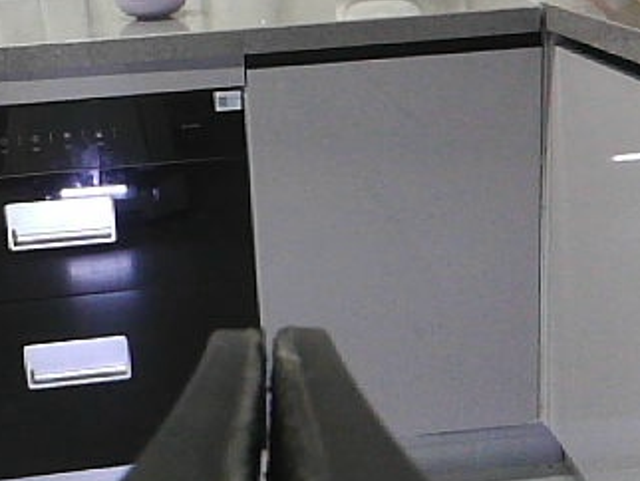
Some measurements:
If I drew a straight line from the surface at (364, 197) to the surface at (100, 128), how long would it be (m)? Digits only.
0.42
the depth at the surface at (14, 269) (m)? Digits only.
1.53
Is the surface at (452, 464) in front of the surface at (52, 245), as seen from the camera?
nope
Need depth of the surface at (346, 340) from the camera. (in m) Digits only.
1.65
How far off is the surface at (364, 197) from whoever took this picture (m)? Digits only.
1.56
If I'm looking through this camera, how far away is the surface at (100, 128) (m)? Digits only.
1.46
Find the distance between the surface at (52, 245) and the surface at (14, 269). (in m) Digits only.
0.07
Could you check if the surface at (466, 191) is closer to the camera than 3 meters?
yep
